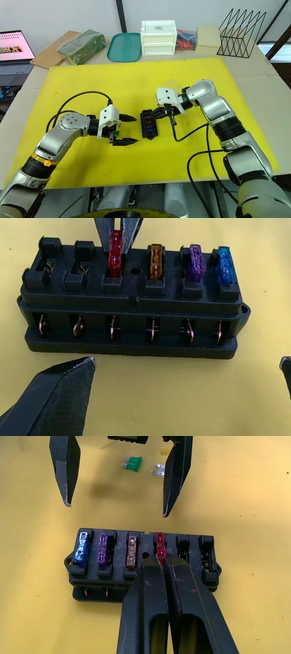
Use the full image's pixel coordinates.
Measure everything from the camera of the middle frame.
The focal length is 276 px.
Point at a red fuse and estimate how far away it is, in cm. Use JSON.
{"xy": [114, 254], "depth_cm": 11.1}
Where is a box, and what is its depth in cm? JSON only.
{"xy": [132, 310], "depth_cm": 11.4}
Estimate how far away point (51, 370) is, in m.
0.080
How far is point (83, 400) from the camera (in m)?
0.089
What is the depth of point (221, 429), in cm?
10.5
